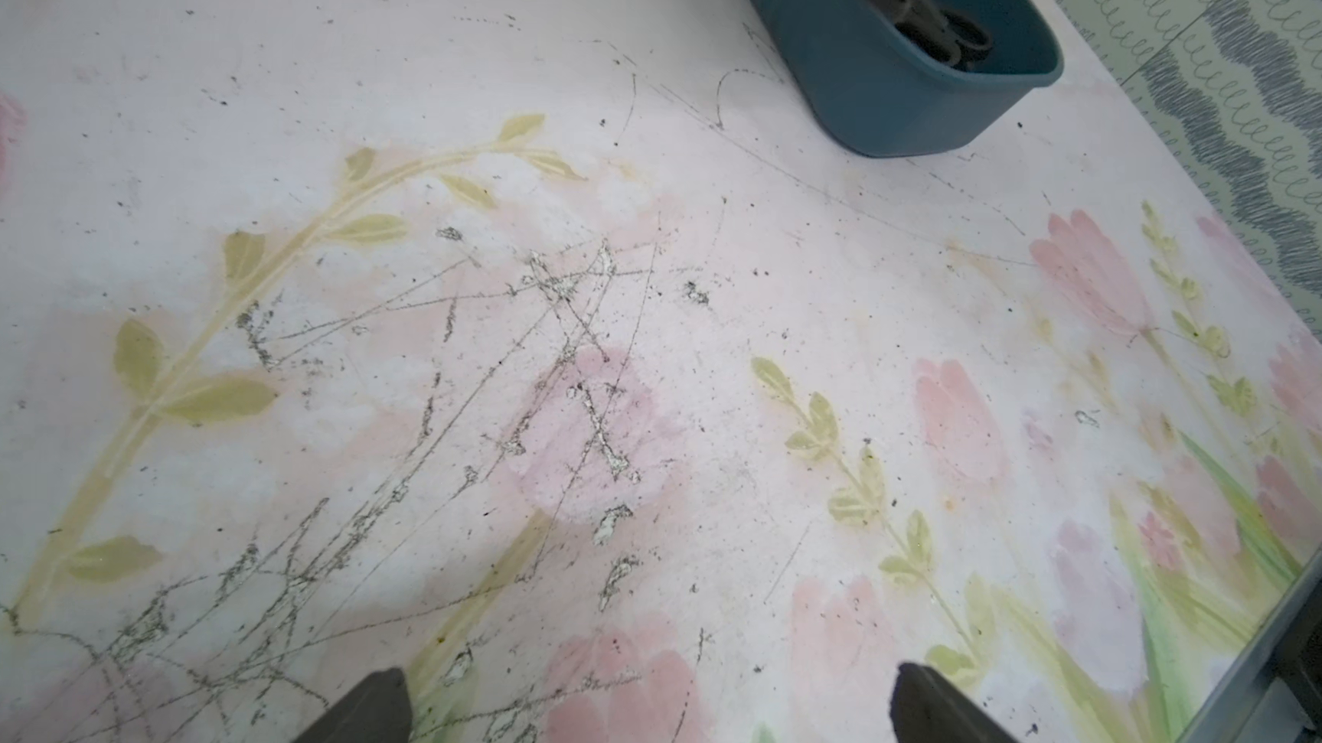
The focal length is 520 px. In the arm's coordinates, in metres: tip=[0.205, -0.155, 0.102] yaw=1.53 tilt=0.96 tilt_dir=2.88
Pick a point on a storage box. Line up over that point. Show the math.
Storage box: pixel (904, 80)
Where the gripper would land: (573, 690)
Error right in the image ≈ 0.147 m
Error up in the image ≈ 0.265 m
Image right, in the arm's axes = (cos(yaw), sin(yaw)) = (cos(1.53), sin(1.53)) = (0.041, 0.999)
Image up, in the arm's axes = (-sin(yaw), cos(yaw)) = (-0.999, 0.041)
Move = error right × image right + error up × image up = 0.147 × (0.041, 0.999) + 0.265 × (-0.999, 0.041) = (-0.259, 0.158) m
New position = tip + move = (0.205, -0.155) + (-0.259, 0.158) = (-0.054, 0.003) m
Length of the move = √((-0.259)² + 0.158²) = 0.303 m
Lined up already (within 0.02 m)? 0.303 ≥ 0.02, so no
